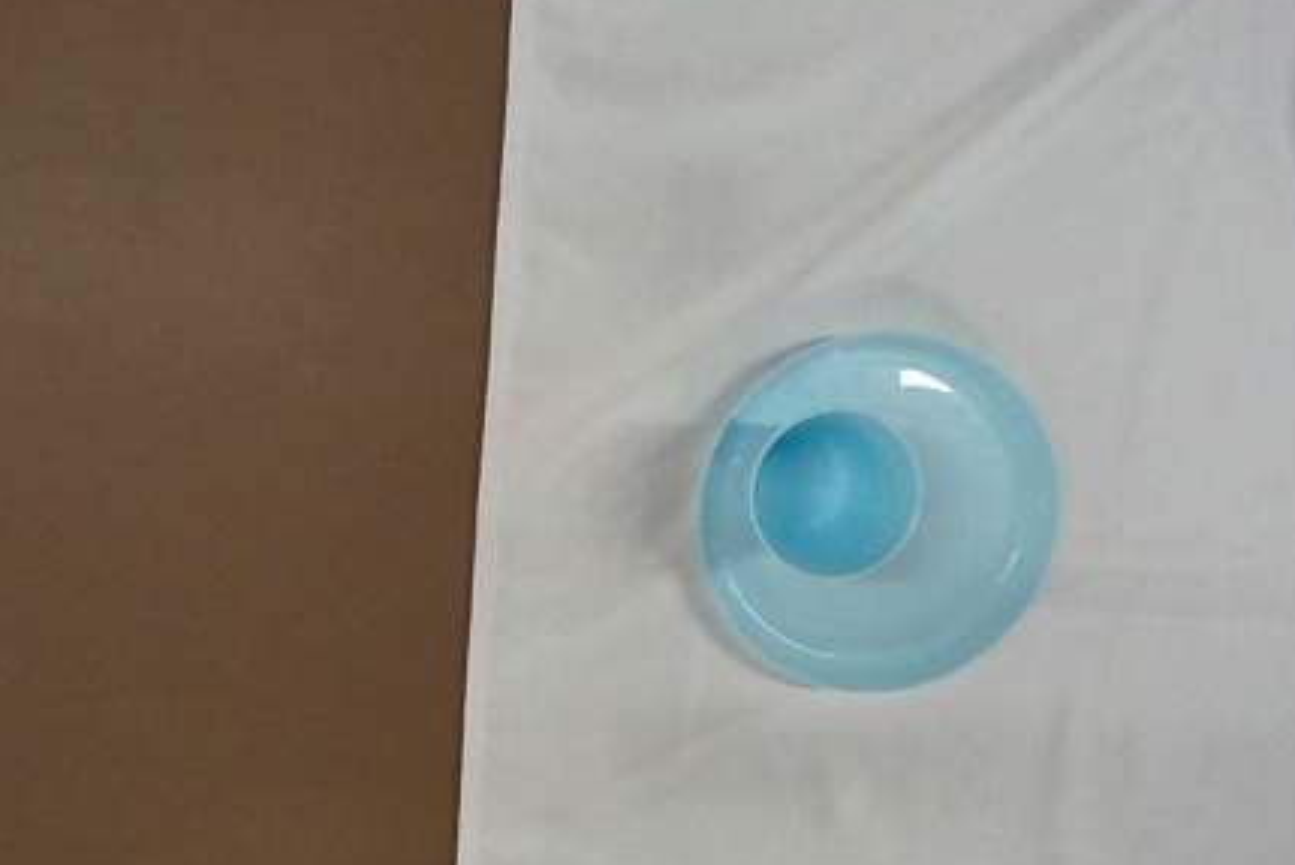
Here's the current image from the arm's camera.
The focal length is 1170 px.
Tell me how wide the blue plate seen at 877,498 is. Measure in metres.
0.181 m
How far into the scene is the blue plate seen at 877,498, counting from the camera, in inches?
23.6 in
